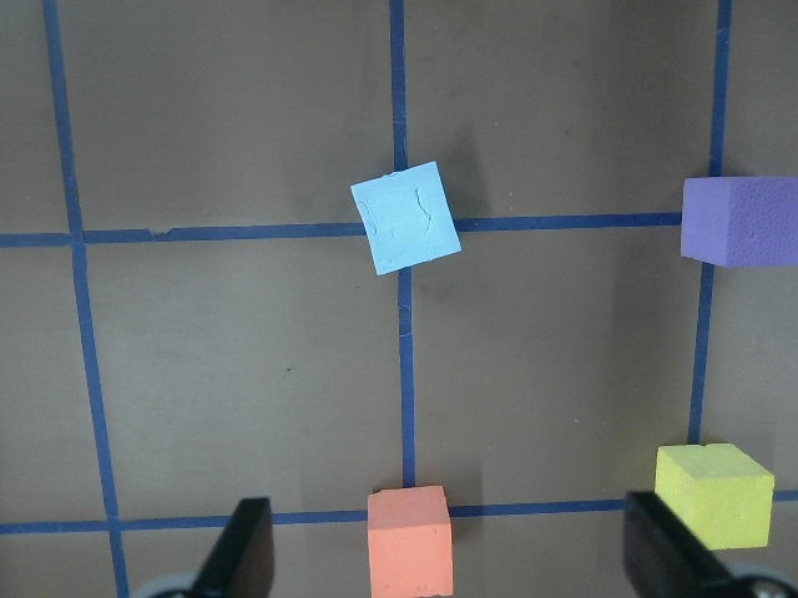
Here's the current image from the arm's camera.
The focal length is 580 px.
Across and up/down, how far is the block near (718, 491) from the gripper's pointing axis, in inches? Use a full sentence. The alignment correction needed for the block near (718, 491) in the gripper's frame is 8.6 inches to the right and 4.4 inches down.
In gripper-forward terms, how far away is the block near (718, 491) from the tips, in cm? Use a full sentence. The forward distance from the fingertips along the tool axis to the block near (718, 491) is 25.1 centimetres.
